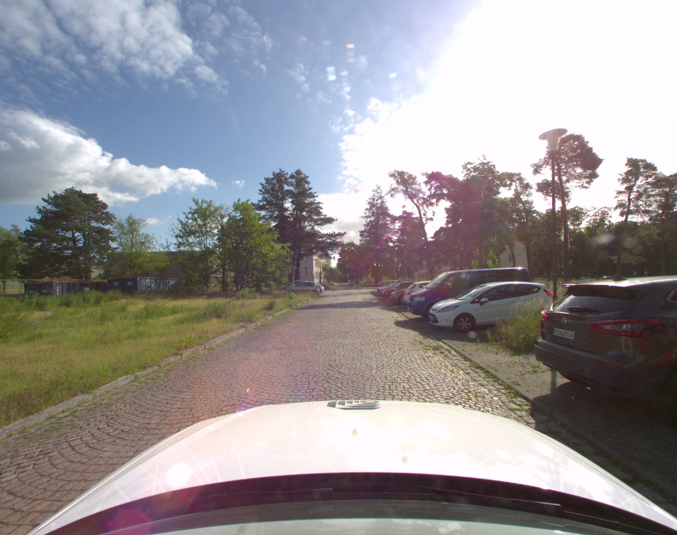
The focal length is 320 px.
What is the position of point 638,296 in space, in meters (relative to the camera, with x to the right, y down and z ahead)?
(3.37, 0.32, 3.45)

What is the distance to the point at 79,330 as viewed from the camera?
371 inches

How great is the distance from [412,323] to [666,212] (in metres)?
65.3

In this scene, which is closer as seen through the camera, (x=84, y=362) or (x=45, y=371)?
(x=45, y=371)

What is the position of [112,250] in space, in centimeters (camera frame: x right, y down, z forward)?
(-3899, -285, 5643)

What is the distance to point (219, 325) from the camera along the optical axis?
10.5 meters

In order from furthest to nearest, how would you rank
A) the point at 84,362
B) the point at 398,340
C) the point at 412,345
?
the point at 398,340 → the point at 412,345 → the point at 84,362

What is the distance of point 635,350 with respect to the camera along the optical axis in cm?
324

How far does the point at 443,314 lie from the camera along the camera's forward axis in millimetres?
9745

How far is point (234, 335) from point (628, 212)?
229 ft

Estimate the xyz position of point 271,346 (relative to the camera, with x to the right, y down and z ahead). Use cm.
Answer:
(-159, 187, 759)

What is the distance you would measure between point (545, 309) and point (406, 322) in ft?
26.1

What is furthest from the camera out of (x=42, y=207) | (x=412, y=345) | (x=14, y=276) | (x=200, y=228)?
(x=14, y=276)

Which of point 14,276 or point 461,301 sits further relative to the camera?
point 14,276

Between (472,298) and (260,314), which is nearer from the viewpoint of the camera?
(472,298)

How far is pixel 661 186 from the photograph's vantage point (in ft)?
161

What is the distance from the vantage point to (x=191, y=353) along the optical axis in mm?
7267

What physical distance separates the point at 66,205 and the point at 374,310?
63646 mm

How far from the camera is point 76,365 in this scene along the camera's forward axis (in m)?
5.26

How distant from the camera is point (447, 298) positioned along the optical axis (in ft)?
35.9

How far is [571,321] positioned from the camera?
3921 millimetres

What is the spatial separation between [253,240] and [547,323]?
35.6m

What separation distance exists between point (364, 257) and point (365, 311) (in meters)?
62.3
